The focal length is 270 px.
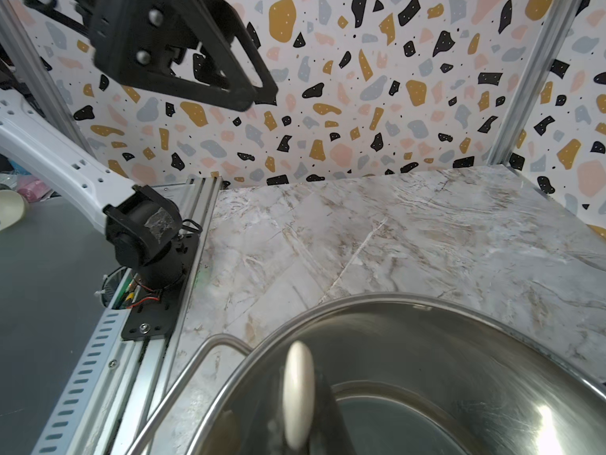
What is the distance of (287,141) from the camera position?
2.120 ft

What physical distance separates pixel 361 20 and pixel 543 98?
0.426 m

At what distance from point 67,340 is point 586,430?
21.42 inches

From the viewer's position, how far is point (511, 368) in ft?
0.612

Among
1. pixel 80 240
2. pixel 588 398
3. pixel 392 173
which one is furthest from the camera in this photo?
pixel 392 173

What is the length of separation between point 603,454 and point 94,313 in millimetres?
549

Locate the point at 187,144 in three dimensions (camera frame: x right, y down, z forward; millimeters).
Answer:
(-275, -184, 630)

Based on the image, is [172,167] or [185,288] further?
[172,167]

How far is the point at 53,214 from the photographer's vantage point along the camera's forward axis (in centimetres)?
59.0

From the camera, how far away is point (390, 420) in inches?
11.43

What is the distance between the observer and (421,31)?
540 mm

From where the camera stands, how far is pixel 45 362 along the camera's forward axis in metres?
0.351

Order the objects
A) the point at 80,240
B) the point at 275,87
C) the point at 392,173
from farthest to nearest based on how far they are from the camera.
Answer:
the point at 392,173, the point at 80,240, the point at 275,87

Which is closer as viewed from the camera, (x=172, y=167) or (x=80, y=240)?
(x=80, y=240)

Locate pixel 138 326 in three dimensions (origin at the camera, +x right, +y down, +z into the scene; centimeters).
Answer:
(-23.5, 13.1, 37.5)

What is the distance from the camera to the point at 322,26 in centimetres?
52.2

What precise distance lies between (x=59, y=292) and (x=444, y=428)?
577 mm

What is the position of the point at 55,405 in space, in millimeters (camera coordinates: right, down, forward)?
(-296, 198, 312)

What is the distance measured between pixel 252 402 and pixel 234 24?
0.285 m

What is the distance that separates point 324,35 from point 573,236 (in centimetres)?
57.2

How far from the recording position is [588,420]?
6.23 inches

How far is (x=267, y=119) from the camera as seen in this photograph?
2.011ft

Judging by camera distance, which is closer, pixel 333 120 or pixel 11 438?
pixel 11 438
